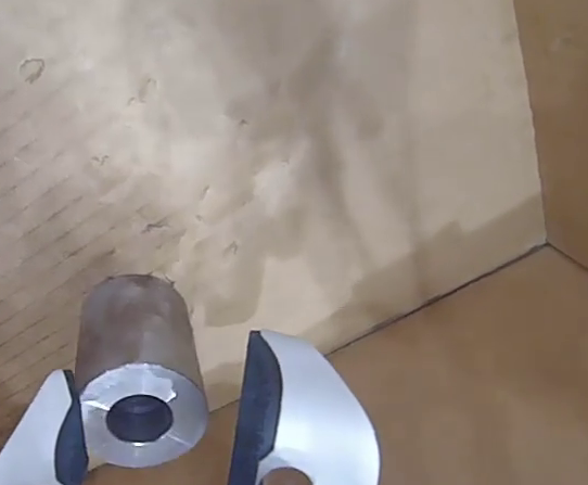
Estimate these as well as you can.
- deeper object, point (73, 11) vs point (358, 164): point (358, 164)
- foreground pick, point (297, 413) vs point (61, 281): point (297, 413)
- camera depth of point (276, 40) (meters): 0.151
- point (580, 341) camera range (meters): 0.171
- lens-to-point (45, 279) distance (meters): 0.162
